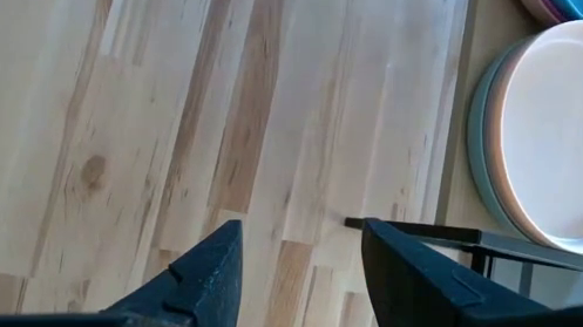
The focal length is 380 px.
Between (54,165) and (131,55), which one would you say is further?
(131,55)

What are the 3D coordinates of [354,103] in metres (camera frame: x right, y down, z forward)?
(0.074, -0.070, 0.457)

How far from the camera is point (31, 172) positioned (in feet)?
1.042

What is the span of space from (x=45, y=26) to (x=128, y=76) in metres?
0.081

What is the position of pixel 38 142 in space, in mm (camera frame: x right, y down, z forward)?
(-223, -19, 321)

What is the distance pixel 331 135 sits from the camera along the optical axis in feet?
1.447

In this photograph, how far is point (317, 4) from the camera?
0.443 meters

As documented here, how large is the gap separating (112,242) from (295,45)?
0.280m

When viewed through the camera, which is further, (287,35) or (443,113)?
(443,113)

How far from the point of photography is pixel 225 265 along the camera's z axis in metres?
0.078

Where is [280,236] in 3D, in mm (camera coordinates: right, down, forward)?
(-12, 78, 410)

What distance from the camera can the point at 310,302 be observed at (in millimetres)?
420

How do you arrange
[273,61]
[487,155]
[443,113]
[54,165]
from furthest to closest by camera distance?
[443,113] > [273,61] > [54,165] > [487,155]

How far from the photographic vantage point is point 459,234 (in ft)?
0.965

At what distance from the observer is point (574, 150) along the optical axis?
338mm

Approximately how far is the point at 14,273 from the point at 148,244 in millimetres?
112

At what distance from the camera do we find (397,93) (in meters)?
0.482

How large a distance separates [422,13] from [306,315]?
1.323 feet

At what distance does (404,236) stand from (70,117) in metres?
0.334

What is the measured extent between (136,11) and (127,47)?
0.123 feet

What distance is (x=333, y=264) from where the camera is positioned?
434 mm

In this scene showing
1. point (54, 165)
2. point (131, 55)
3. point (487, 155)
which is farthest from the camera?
point (131, 55)

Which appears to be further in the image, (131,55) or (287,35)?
(287,35)
